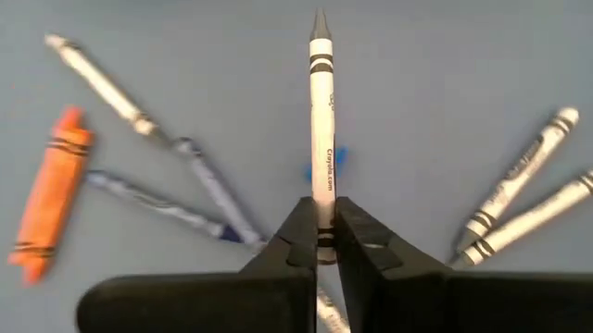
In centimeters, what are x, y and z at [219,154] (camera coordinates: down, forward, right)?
(-0.7, 16.7, -4.2)

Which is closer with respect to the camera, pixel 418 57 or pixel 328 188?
pixel 328 188

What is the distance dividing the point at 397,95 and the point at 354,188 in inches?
2.15

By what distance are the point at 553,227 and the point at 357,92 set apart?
0.123 metres

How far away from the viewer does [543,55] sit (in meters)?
0.157

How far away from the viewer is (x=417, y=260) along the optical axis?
0.063 m

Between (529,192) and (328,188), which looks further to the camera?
(529,192)

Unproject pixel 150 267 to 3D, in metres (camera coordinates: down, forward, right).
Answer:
(0.057, 0.168, -0.081)

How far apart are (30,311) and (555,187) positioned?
0.973ft

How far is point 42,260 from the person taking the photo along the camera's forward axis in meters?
0.166

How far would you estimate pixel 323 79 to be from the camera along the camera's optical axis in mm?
99

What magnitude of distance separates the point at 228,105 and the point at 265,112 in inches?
0.84

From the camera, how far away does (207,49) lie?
0.557 feet

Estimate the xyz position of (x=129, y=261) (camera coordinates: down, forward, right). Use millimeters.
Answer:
(54, 169, -94)

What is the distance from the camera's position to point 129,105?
0.165 meters

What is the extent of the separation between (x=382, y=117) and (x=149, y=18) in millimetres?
144

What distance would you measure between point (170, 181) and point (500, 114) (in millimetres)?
182

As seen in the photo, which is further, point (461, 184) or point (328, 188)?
point (461, 184)

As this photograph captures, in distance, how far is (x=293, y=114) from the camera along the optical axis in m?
0.165

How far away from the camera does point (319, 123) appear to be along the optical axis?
0.099m

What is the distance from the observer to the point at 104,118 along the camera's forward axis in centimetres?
17.2
